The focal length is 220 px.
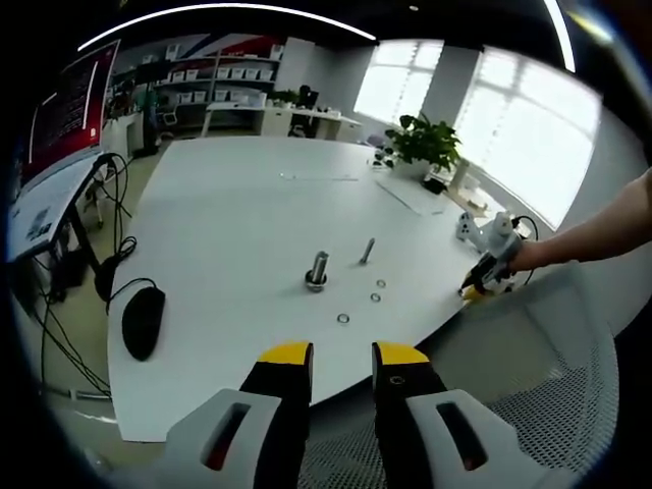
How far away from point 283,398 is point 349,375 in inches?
8.72

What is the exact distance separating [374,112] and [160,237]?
4294 mm

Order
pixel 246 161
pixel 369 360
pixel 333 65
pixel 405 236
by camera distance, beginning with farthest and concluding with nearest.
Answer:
pixel 333 65 > pixel 246 161 > pixel 405 236 > pixel 369 360

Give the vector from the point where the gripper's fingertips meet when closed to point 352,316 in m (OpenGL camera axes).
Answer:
(0.023, -0.056, -0.202)

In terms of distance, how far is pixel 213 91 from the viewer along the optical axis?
11.212 ft

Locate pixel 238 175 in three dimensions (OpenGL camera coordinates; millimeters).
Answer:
(-312, 224, -589)

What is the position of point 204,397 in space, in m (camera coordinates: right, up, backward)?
(-0.158, -0.174, -0.168)

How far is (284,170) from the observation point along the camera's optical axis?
2.273ft

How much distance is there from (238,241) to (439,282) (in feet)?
1.427

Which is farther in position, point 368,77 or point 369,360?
point 368,77

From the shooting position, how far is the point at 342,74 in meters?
3.897

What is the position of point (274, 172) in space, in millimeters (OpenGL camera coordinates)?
(-215, 250, -660)

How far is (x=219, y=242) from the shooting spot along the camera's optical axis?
0.362m

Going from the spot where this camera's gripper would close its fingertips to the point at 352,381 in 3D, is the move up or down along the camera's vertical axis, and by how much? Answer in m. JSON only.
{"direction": "down", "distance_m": 0.123}

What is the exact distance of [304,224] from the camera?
1.570 ft

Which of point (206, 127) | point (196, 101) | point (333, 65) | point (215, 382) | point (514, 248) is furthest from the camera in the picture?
point (333, 65)

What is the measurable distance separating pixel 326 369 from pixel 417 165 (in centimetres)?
103.3

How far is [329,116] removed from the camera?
3.088 m

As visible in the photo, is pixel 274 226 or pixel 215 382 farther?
pixel 274 226

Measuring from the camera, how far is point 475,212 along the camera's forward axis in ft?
3.350

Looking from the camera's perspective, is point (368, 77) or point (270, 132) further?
point (368, 77)

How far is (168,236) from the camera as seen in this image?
1.083ft

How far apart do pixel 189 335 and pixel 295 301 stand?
0.558ft

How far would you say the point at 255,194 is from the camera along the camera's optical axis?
526mm

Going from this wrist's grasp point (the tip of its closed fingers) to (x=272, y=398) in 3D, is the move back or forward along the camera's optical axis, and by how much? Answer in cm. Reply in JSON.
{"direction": "back", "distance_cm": 6.5}

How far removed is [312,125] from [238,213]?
3789mm

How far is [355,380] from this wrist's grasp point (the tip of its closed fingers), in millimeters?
173
